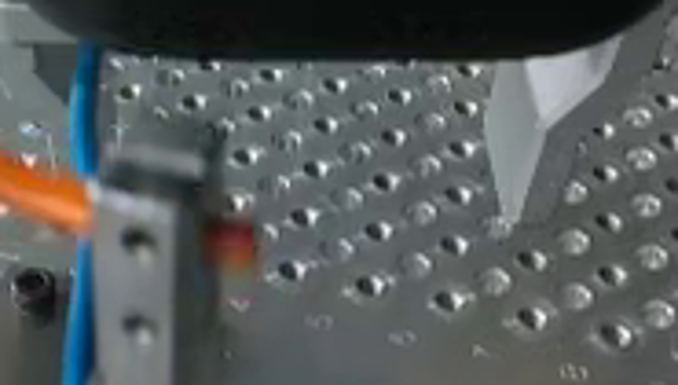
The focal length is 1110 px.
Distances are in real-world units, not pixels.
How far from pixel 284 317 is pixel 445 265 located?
0.047 meters

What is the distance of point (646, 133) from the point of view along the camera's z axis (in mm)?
344

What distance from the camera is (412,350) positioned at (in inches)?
10.73

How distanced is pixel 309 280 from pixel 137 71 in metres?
0.097

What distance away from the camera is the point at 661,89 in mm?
362

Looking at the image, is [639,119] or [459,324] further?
[639,119]

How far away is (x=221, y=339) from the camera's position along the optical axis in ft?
0.878

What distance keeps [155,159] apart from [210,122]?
25.7 cm

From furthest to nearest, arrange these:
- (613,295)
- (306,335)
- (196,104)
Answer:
1. (196,104)
2. (613,295)
3. (306,335)

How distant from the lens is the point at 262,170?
313 mm

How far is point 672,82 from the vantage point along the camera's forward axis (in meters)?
0.365

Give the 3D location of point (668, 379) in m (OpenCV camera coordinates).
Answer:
(0.077, 0.044, 0.276)

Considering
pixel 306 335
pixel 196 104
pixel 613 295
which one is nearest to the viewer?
pixel 306 335

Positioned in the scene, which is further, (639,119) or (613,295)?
(639,119)

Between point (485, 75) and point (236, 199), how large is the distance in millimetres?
99

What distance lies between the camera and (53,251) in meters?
0.281

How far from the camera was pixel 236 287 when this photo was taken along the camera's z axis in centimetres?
28.0

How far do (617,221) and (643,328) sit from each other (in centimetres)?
3.8

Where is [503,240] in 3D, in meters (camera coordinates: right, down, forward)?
(0.043, 0.012, 0.304)

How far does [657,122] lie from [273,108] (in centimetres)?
11.6

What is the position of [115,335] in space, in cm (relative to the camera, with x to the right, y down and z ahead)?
(-1.4, 0.9, 6.7)

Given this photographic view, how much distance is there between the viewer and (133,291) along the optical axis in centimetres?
6.4
